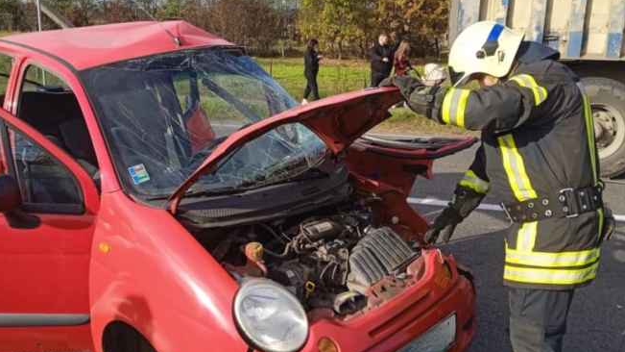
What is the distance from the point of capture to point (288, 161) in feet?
9.63

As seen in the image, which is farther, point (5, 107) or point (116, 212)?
point (5, 107)

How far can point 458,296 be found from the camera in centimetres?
266

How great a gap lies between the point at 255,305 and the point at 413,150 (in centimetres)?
194

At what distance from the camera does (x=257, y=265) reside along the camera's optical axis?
2.43m

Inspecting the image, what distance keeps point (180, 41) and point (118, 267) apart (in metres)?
1.36

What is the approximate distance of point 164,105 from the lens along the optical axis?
2.91m

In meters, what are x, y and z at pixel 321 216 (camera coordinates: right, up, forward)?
(0.04, -0.20, 2.94)

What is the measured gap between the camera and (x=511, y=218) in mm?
2588

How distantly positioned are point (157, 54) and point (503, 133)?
1.74 metres

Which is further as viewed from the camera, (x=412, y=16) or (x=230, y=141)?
(x=412, y=16)

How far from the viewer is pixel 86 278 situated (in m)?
2.53

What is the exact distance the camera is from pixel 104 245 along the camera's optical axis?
2.45m

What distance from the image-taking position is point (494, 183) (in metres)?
2.63

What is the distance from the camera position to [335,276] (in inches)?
105

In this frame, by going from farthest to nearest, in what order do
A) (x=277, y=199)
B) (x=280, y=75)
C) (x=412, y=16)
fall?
(x=412, y=16)
(x=280, y=75)
(x=277, y=199)

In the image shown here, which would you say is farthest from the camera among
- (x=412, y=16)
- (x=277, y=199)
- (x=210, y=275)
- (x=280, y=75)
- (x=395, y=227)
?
(x=412, y=16)

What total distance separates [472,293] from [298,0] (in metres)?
43.7

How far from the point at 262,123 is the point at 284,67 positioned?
24.3 m

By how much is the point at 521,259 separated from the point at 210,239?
132cm

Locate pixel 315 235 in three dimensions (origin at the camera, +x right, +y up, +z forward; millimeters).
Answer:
(13, -268, 2726)

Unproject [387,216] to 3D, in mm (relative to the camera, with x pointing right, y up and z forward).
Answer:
(423, -230, 3393)

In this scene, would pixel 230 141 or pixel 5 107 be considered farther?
pixel 5 107
